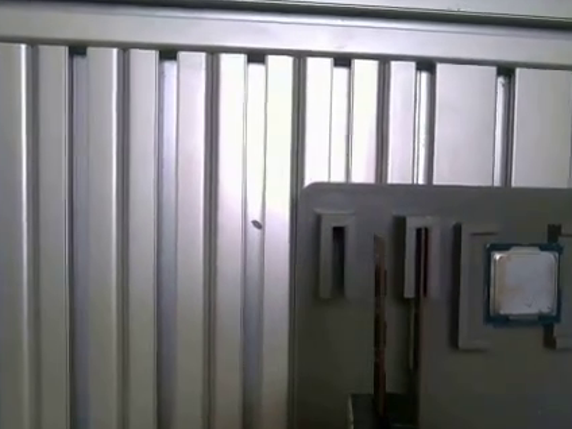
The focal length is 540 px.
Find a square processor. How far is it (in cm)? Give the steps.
Location: (524, 290)
Opposite edges: (523, 246), (523, 324)
Span in pixels = 324 - 246 = 78 px
Actual span ≈ 3.6 cm
Depth = focal length · actual span / span in pixels = 540 · 3.6 / 78 = 24.9 cm
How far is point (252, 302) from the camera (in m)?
0.251
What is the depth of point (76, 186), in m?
0.241
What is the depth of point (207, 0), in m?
0.240
